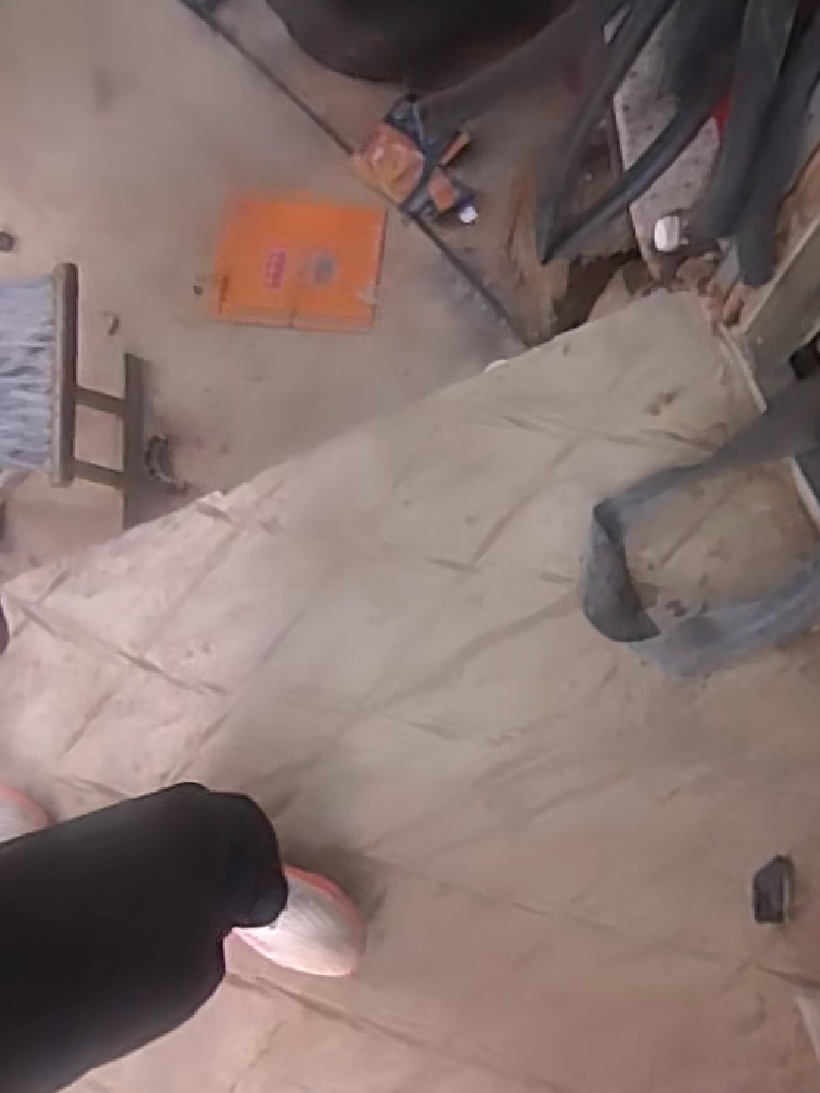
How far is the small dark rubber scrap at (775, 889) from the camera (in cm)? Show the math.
Edge pixels: (774, 856), (771, 925)
Real size ≈ 7.3 cm
Size in the image = √((774 − 771)² + (925 − 856)²) = 69 px
Focal length ≈ 1050 px
Distance from the camera = focal length × real size / size in the image = 1050 × 7.3 / 69 = 111.1 cm
